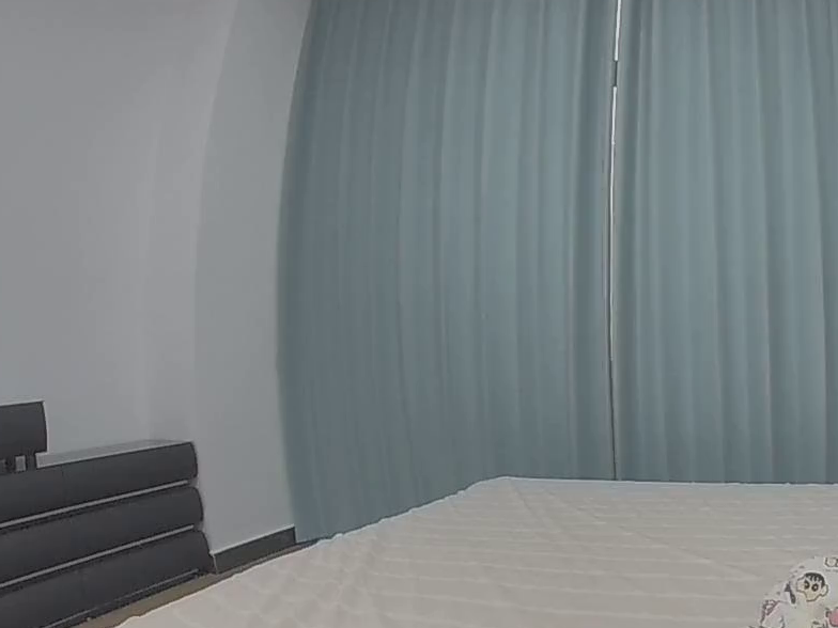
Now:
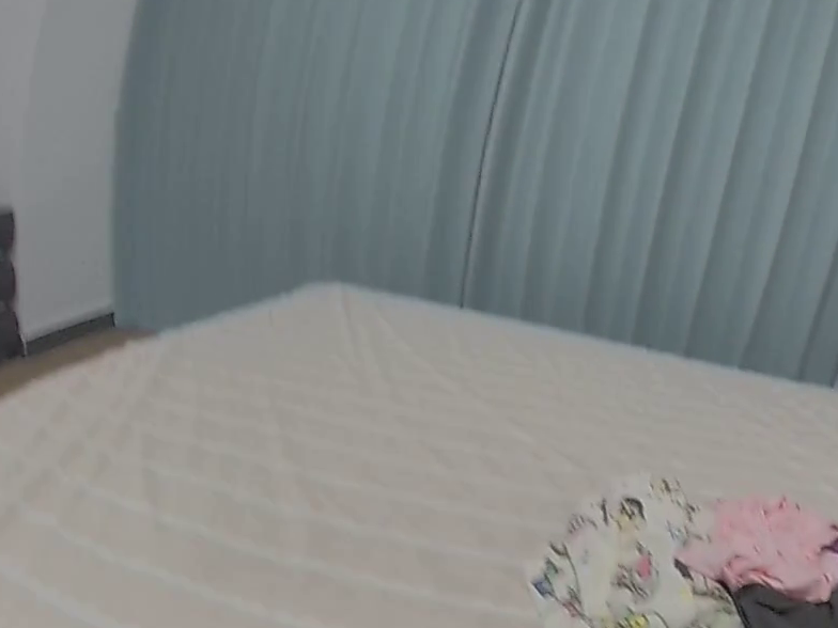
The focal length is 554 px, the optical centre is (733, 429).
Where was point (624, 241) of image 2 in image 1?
[748, 395]
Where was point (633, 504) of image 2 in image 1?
[814, 578]
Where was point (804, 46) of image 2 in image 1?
out of view
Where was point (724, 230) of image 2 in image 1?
[833, 363]
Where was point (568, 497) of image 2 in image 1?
[756, 596]
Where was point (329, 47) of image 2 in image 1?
[458, 281]
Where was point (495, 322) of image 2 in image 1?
[650, 485]
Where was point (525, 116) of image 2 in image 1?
[637, 307]
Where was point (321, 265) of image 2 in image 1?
[483, 467]
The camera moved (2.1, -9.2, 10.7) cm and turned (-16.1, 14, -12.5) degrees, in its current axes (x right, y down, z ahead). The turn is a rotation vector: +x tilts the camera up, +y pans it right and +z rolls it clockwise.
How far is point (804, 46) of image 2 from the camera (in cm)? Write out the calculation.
Match in image 1: out of view, so can't triangulate
Estimated depth ≈ 156.3 cm
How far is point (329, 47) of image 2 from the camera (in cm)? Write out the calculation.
Match in image 1: (458, 281)
Lens distortion: too large to triangulate
Estimated depth ≈ 135.6 cm
